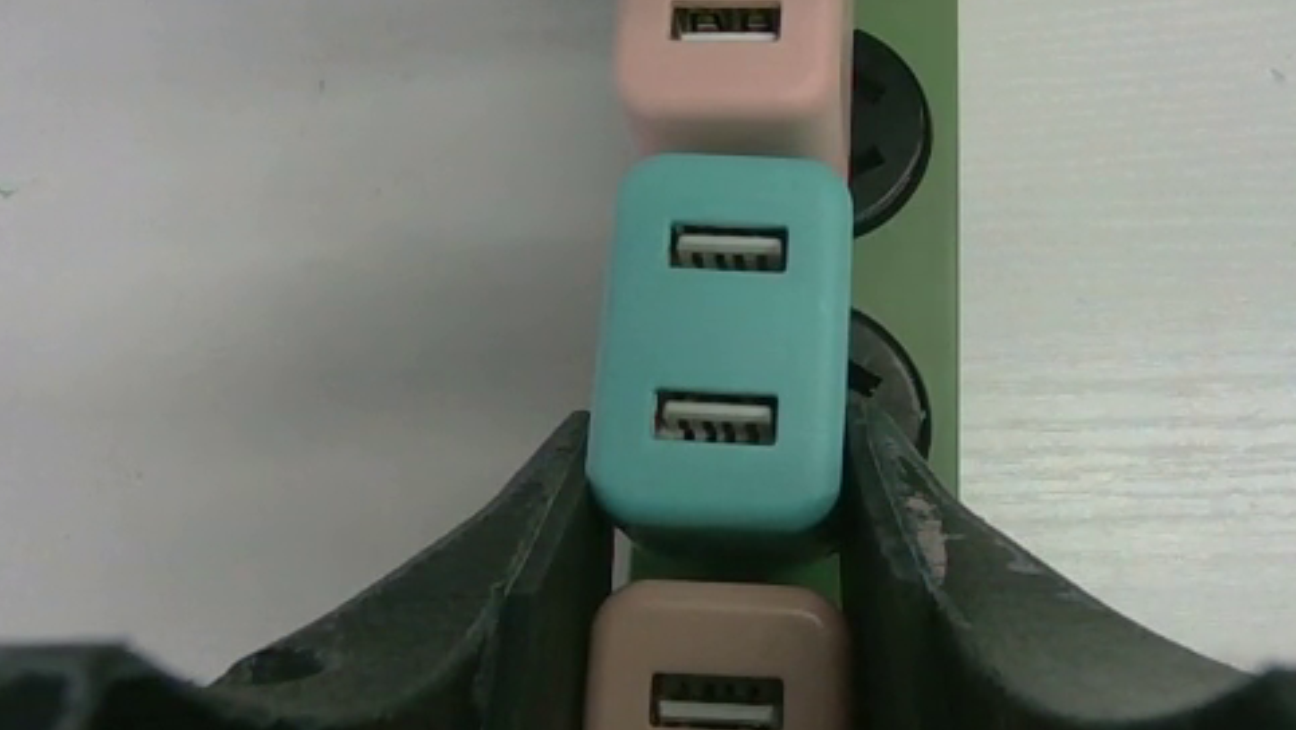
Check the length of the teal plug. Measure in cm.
4.1

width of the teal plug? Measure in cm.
2.5

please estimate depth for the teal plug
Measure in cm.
11.9

